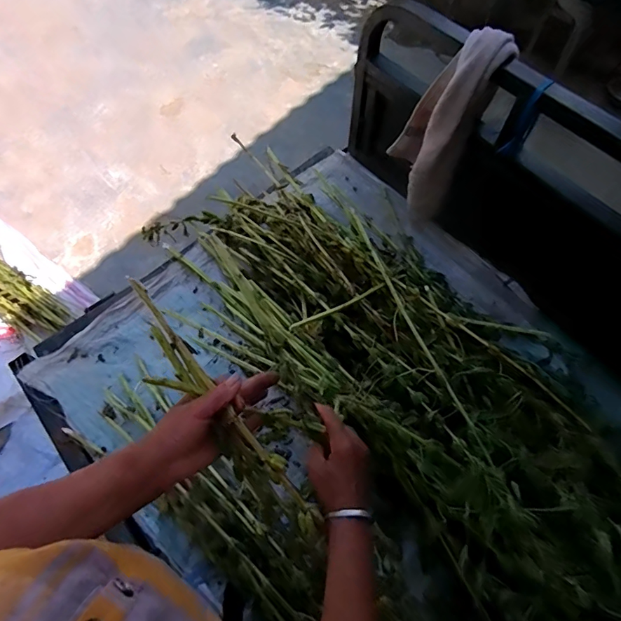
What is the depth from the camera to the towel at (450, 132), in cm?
87.7
